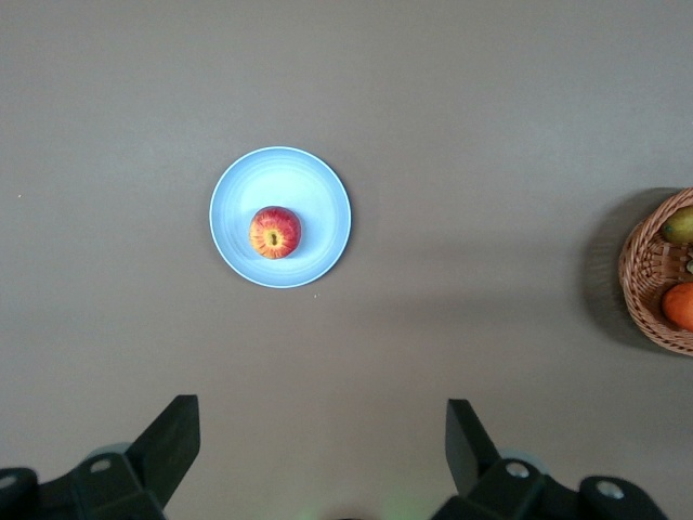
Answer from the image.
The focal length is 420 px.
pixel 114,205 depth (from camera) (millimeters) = 609
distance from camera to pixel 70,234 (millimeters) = 615
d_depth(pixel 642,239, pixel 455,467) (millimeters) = 424
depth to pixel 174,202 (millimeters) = 609
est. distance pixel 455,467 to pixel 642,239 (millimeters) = 566
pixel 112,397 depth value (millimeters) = 659
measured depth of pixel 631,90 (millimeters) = 591
